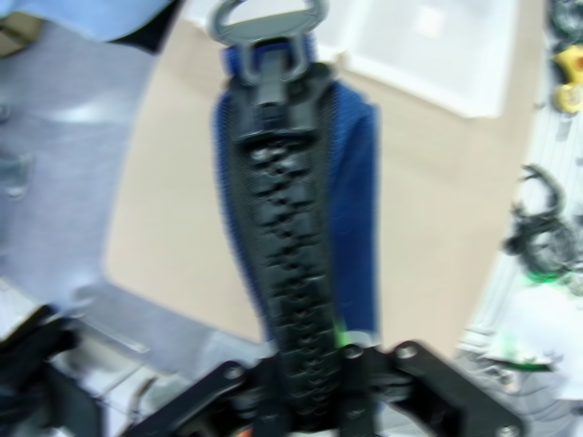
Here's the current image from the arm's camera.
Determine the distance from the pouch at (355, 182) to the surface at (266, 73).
~6.1 cm

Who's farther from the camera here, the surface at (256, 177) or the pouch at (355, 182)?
The pouch at (355, 182)

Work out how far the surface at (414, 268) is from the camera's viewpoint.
~45.8 cm

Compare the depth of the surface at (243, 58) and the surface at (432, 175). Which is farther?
The surface at (432, 175)

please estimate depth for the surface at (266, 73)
~8.4 cm

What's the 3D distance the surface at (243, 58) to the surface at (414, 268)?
~43.1 cm

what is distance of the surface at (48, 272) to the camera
~151.6 cm

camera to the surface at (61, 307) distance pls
~153.3 cm

